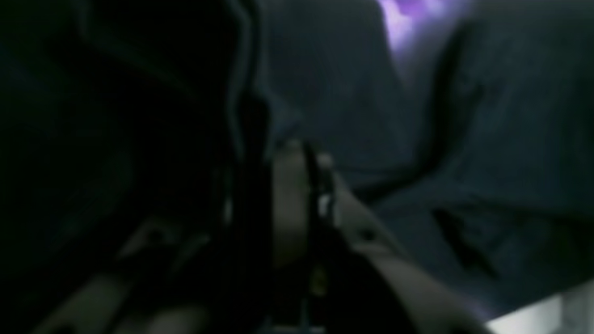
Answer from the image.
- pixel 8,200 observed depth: 0.12 m
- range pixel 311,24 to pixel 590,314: 0.28 m
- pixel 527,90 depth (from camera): 0.25 m
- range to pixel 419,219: 0.20 m
